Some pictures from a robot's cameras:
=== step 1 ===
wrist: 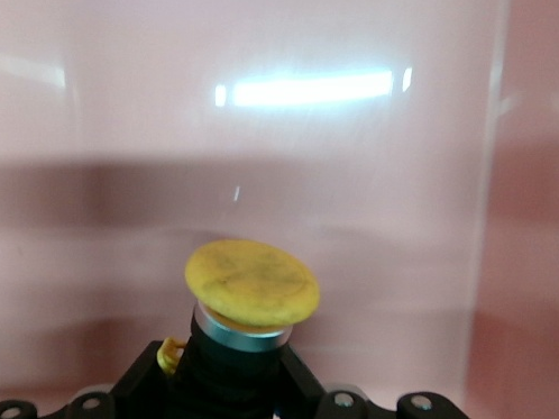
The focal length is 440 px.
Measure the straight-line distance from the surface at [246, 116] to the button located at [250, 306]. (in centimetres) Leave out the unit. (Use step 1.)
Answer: 8.6
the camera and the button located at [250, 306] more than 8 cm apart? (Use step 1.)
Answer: yes
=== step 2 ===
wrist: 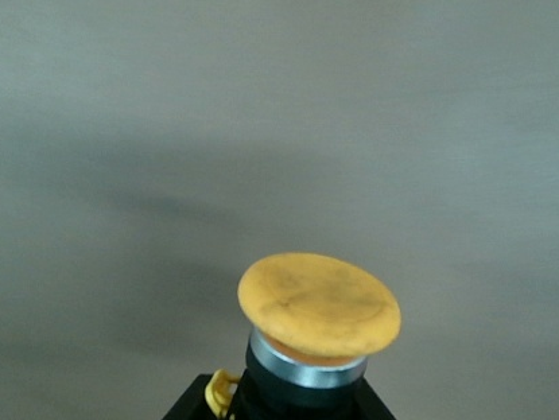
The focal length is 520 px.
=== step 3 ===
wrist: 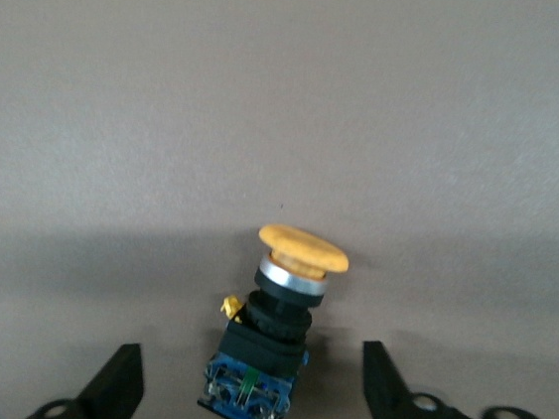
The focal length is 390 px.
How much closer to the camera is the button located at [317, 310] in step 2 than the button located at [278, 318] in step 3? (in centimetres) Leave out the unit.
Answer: 2.6
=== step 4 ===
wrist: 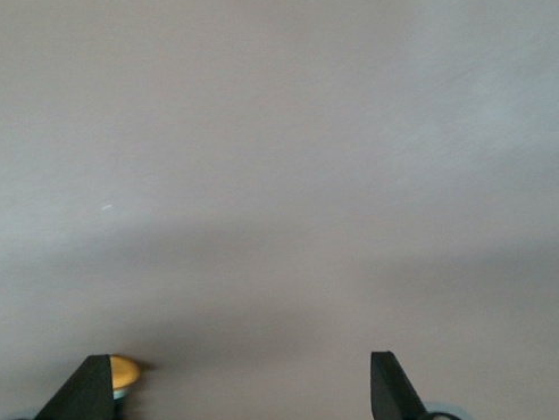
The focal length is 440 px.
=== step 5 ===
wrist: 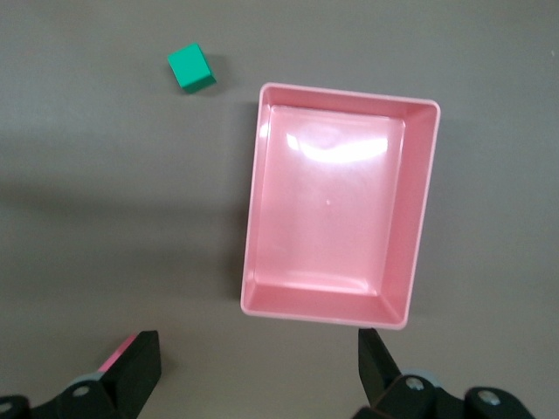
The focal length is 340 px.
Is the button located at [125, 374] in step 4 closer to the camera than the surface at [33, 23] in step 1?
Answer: no
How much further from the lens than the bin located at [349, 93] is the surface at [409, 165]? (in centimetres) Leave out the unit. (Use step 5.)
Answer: 6.8
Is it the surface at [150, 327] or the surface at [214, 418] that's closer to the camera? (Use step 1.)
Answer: surface at [214, 418]
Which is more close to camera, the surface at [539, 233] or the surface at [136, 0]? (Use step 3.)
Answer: surface at [539, 233]
